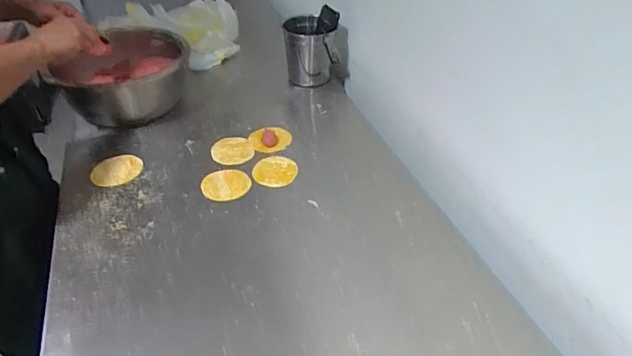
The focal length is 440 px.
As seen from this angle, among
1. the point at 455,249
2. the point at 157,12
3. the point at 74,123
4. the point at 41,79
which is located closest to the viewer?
the point at 455,249

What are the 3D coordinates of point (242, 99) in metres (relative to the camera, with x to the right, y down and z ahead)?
(-0.192, -0.204, 1.144)

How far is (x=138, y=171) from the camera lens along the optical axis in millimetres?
804

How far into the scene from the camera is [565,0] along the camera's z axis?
3.362ft

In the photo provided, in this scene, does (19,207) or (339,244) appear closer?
(339,244)

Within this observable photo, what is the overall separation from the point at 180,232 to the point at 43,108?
457 mm

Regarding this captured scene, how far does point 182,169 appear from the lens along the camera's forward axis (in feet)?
2.706

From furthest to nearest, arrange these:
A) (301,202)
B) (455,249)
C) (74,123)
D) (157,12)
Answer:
(157,12)
(74,123)
(301,202)
(455,249)

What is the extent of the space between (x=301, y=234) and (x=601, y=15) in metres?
0.920

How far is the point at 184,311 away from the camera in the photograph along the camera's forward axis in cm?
59.2

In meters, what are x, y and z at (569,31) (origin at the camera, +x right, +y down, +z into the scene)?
(0.621, -0.358, 1.072)

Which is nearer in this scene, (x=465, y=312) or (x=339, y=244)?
(x=465, y=312)

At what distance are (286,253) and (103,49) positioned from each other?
0.659 meters

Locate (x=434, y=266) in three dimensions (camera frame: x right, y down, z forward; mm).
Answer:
(171, 127, 634)

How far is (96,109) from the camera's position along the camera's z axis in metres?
0.901

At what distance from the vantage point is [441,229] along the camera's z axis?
675 millimetres

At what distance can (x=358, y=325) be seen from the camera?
0.566 metres

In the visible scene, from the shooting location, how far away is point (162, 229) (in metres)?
0.699

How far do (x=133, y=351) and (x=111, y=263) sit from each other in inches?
6.27

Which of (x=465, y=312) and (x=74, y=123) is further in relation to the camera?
(x=74, y=123)

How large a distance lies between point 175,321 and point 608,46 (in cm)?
114.5

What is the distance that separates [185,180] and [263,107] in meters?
0.356

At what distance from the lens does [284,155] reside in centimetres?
85.7
